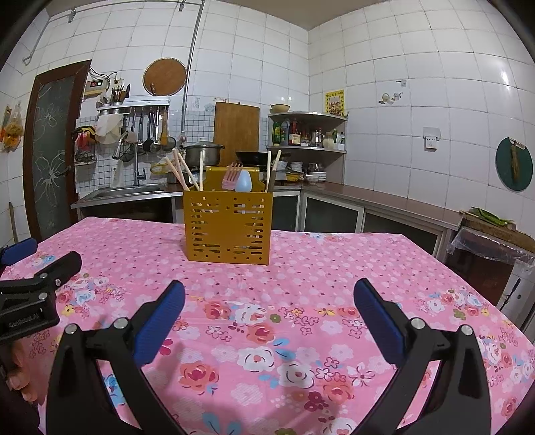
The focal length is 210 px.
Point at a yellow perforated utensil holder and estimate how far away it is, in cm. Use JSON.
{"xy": [227, 225], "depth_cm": 34.4}
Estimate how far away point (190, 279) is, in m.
0.30
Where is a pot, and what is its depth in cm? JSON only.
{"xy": [210, 150], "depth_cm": 125.3}
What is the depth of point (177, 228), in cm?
49.6
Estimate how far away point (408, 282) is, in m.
0.30
